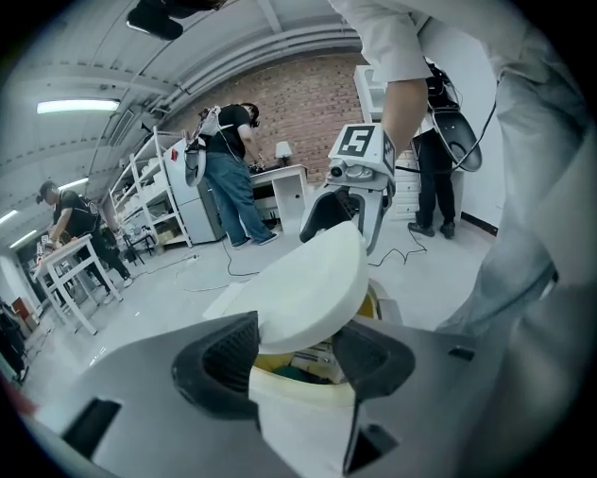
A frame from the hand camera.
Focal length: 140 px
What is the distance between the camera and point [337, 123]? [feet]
5.2 feet
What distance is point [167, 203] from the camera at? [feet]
7.4 feet
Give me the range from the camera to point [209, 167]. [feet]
3.6 feet
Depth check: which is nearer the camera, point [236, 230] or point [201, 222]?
point [236, 230]
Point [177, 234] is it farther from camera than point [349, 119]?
yes
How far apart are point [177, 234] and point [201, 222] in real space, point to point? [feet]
3.2 feet
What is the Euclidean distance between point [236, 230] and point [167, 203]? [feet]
7.2 feet
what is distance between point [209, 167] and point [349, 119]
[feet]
6.0 feet
